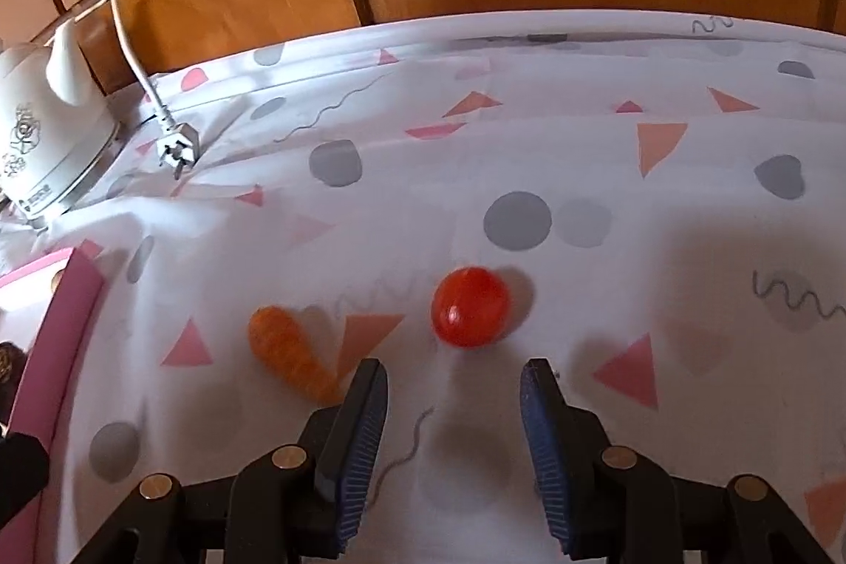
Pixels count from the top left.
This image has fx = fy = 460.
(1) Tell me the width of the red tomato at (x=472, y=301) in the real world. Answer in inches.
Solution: 1.1in
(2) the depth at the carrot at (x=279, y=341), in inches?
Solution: 6.4in
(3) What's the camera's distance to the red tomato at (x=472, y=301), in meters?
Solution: 0.157m
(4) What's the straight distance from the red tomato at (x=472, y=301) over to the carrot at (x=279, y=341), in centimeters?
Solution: 7.5cm
